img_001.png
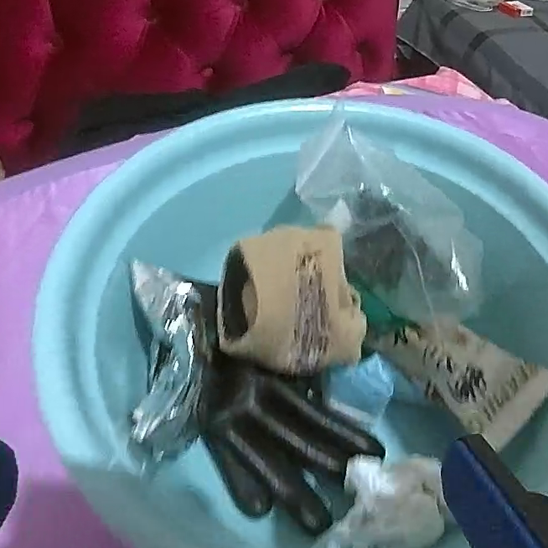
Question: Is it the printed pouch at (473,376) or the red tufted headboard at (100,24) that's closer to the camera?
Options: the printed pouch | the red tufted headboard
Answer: the printed pouch

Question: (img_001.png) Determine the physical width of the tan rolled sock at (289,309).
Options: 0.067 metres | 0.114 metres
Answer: 0.067 metres

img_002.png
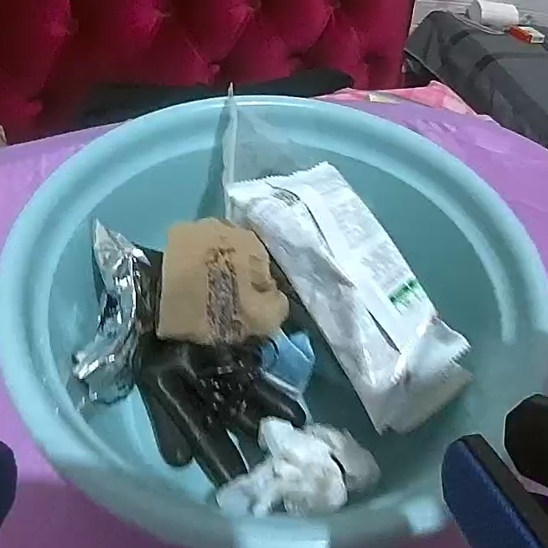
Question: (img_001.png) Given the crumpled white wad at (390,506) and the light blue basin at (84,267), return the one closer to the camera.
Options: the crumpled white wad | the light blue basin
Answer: the crumpled white wad

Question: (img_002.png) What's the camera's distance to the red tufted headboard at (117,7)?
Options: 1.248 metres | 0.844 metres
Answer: 0.844 metres

